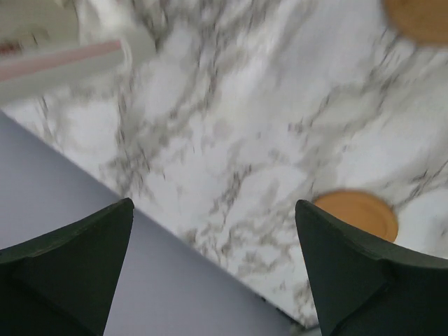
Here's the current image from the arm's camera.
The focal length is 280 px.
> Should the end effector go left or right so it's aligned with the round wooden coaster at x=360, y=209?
right
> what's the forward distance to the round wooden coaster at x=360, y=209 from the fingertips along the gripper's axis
65 millimetres
